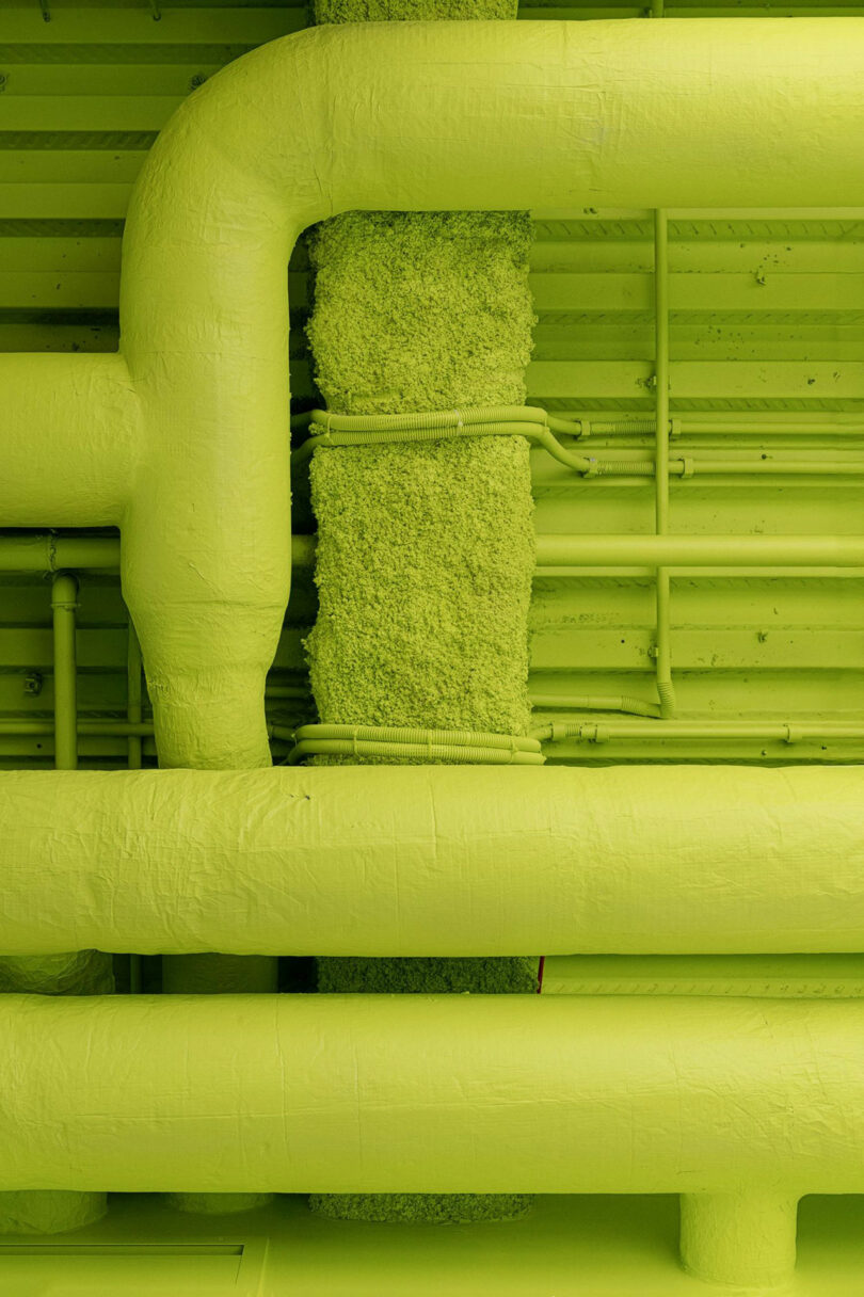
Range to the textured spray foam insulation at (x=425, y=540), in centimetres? 218 centimetres
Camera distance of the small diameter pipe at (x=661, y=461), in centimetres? 247 centimetres
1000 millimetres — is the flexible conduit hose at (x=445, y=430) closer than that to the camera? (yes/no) no
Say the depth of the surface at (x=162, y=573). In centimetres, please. 208 centimetres
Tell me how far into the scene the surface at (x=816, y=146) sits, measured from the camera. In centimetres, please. 206 centimetres
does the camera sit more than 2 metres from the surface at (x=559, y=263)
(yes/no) yes
